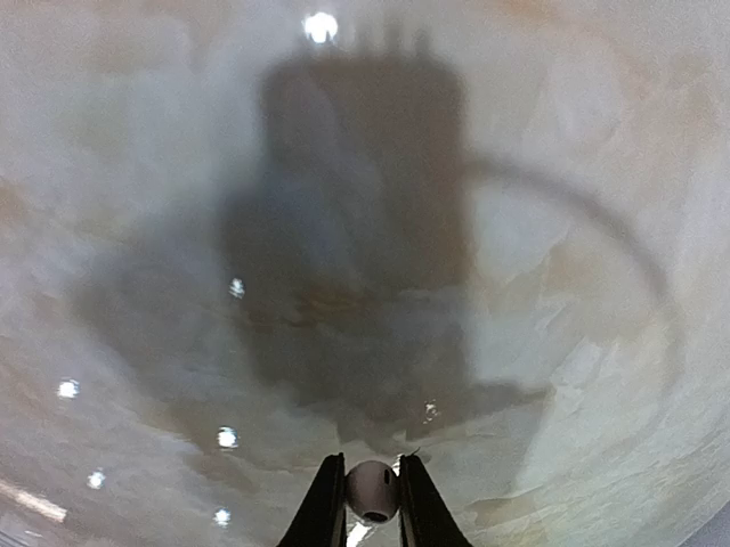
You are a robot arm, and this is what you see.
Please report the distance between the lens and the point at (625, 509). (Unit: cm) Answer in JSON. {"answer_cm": 15.7}
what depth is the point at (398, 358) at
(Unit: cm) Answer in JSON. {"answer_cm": 9.0}
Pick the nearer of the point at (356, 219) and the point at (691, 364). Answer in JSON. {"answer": "point at (356, 219)"}
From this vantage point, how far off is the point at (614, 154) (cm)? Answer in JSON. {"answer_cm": 7.1}
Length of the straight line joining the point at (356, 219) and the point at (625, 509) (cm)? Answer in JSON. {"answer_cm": 22.2}
